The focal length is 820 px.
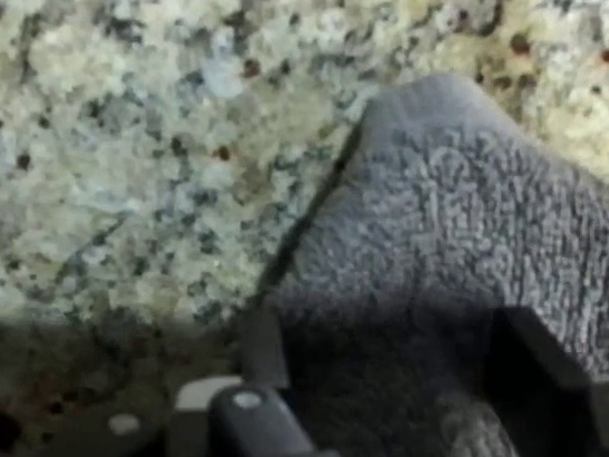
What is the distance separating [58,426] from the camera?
0.205 meters

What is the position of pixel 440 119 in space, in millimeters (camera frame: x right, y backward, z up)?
(29, -181, 23)

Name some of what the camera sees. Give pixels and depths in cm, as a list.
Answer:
- pale speckled stone counter [30,171]: 18.4 cm
- grey cloth [453,204]: 17.9 cm

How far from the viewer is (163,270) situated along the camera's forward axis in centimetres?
19.5

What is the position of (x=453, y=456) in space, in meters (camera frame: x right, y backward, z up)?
(0.030, -0.165, -0.046)

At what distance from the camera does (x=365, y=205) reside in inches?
7.18

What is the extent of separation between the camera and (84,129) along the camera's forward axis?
18.3 cm

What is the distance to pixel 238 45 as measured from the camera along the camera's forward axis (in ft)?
0.597

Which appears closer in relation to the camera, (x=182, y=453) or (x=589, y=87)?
(x=182, y=453)

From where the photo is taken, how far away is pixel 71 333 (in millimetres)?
198

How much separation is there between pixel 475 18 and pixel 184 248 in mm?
84

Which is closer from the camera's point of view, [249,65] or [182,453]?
[182,453]

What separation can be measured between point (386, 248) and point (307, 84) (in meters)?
0.041

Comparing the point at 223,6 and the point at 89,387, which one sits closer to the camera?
the point at 223,6

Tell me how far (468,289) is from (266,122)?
0.191 feet

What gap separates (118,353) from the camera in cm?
20.1

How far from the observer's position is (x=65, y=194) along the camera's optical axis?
0.186 meters

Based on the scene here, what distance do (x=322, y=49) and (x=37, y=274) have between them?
0.085 m
